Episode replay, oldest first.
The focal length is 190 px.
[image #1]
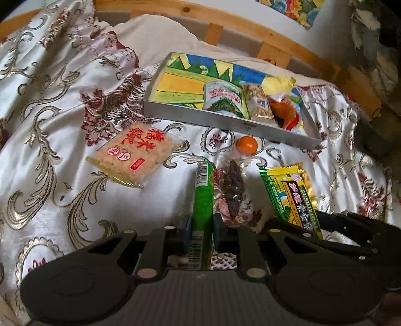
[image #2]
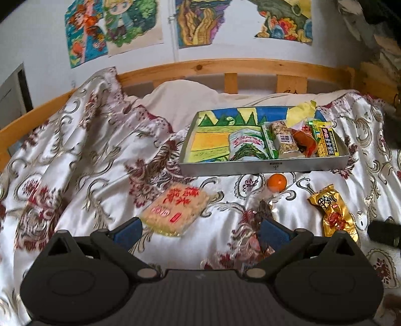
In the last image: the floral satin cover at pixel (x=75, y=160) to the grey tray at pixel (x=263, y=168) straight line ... 15 inches
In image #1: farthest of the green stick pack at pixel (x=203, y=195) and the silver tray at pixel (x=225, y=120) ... the silver tray
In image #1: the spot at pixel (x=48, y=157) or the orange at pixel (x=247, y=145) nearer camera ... the spot at pixel (x=48, y=157)
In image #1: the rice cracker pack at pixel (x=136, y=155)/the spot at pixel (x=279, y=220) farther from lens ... the rice cracker pack at pixel (x=136, y=155)
